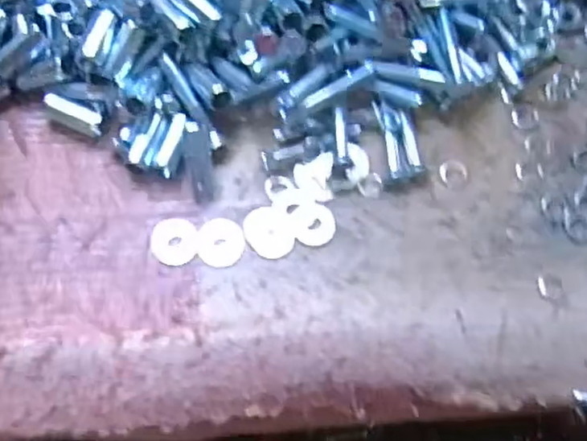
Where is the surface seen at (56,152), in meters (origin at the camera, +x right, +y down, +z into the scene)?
(-0.130, -0.037, 0.341)

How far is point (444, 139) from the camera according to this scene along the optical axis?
347mm

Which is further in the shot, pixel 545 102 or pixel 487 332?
pixel 545 102

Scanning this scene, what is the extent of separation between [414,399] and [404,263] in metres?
0.066

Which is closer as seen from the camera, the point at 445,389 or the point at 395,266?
the point at 445,389

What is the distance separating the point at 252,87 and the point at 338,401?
167 mm

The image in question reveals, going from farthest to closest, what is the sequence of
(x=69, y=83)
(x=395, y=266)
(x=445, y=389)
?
(x=69, y=83)
(x=395, y=266)
(x=445, y=389)

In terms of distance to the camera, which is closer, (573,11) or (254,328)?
(254,328)

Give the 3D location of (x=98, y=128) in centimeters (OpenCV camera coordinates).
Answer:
(-10.6, -5.0, 33.9)

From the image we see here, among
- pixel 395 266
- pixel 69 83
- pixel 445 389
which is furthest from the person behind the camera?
pixel 69 83

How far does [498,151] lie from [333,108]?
9.5cm

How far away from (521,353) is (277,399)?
0.114 meters

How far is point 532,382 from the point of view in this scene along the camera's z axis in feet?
0.937

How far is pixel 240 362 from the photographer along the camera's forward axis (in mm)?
284

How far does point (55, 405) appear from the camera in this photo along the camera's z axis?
0.284 meters

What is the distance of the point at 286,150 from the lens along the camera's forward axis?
335 mm

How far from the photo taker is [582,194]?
0.330 m

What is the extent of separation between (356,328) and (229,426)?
2.88 inches

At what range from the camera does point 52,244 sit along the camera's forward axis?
316 mm

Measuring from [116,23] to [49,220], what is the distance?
0.113m

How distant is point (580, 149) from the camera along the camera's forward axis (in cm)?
34.3

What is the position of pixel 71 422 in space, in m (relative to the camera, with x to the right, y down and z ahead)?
(-0.101, 0.092, 0.284)

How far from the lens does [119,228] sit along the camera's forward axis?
32.3 cm
